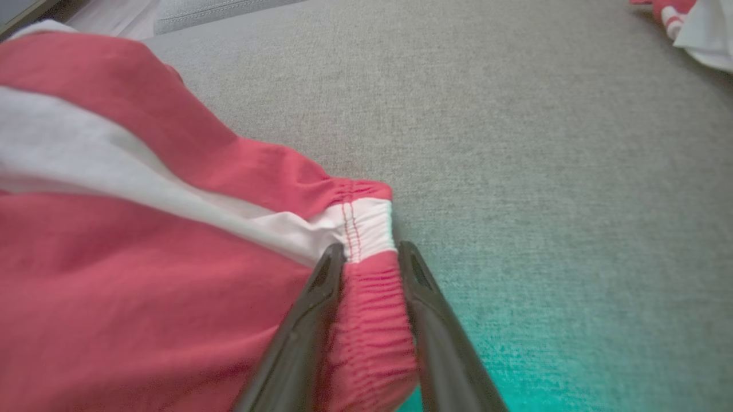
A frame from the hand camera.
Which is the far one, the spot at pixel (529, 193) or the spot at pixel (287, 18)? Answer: spot at pixel (287, 18)
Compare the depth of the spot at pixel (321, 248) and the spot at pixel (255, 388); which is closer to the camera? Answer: spot at pixel (255, 388)
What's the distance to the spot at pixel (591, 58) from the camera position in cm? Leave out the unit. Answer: 14.1
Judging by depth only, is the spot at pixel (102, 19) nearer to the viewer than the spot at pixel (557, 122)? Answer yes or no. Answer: No
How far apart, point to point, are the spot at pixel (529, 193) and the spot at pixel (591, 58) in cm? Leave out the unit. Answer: 9.9
